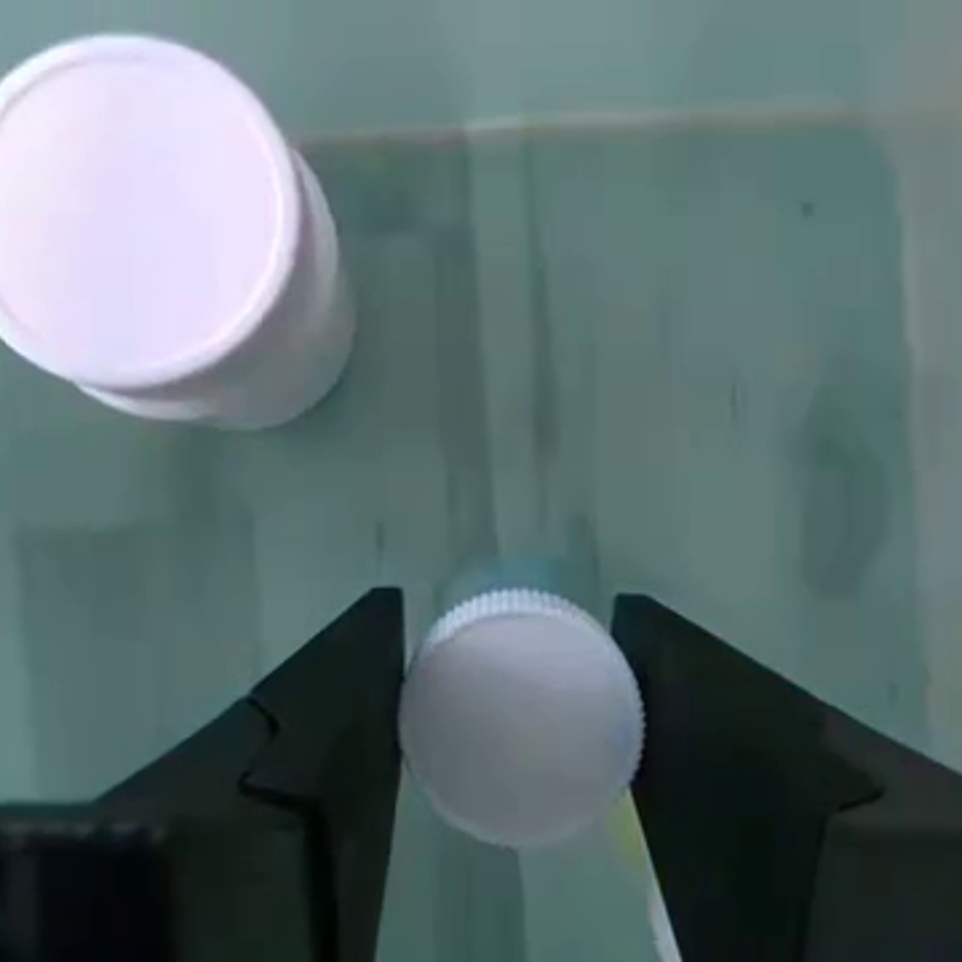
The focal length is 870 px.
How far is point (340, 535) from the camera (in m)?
0.156
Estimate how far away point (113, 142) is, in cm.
8.1
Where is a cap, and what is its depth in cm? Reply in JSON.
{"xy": [519, 717], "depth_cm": 8.8}
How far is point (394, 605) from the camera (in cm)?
10.0
